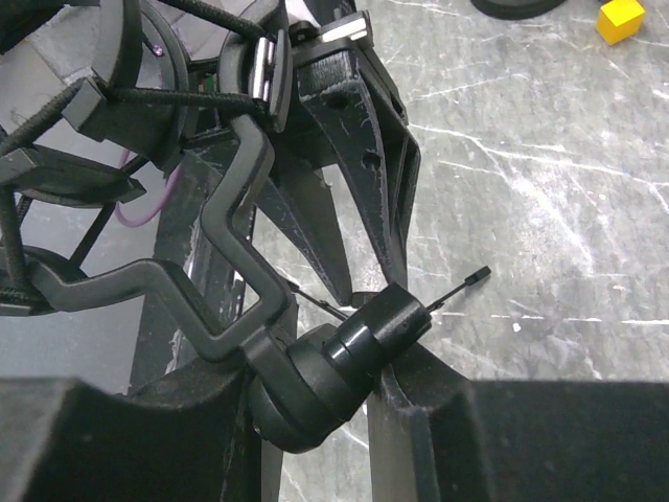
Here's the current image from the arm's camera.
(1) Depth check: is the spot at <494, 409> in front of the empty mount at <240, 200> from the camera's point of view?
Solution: Yes
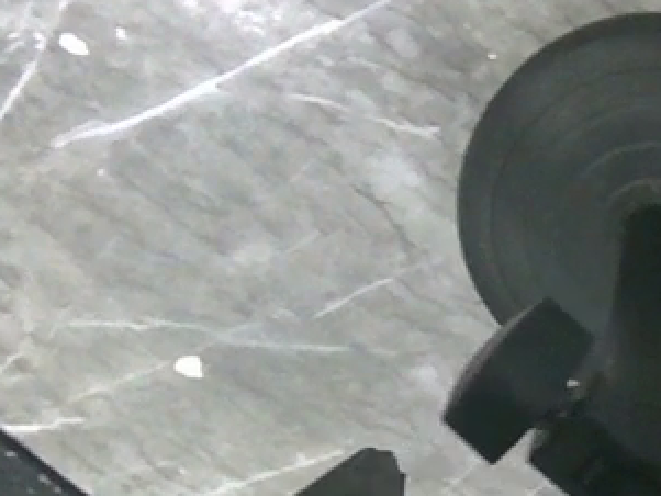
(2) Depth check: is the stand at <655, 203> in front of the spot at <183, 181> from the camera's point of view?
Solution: Yes
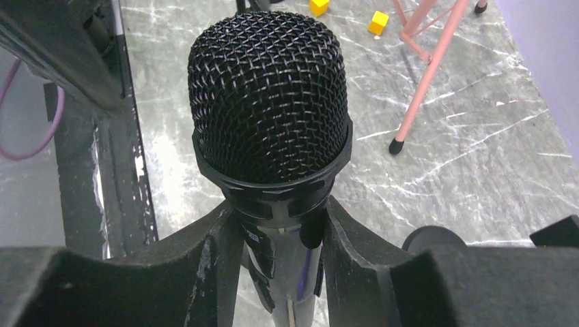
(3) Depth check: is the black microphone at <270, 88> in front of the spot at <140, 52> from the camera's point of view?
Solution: Yes
